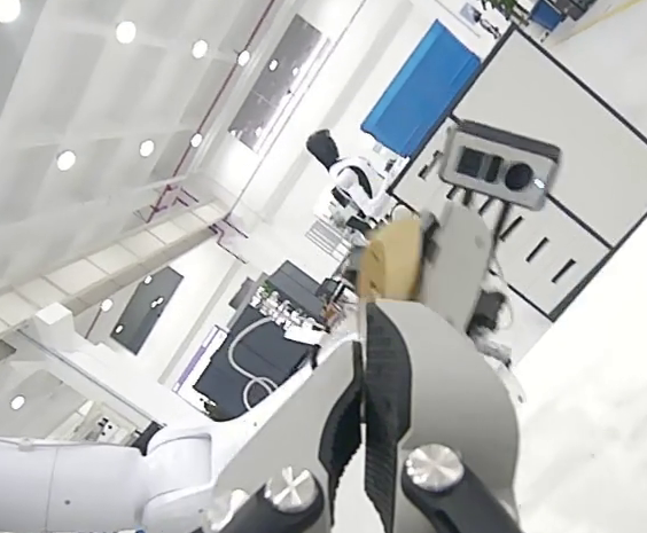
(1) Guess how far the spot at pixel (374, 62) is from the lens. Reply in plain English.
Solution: The depth is 6.15 metres.
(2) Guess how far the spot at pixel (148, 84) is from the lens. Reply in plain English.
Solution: The depth is 5.30 metres.
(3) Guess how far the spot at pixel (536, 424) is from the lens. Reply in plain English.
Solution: The depth is 0.51 metres.
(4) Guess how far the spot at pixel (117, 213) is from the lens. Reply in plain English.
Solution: The depth is 5.84 metres.
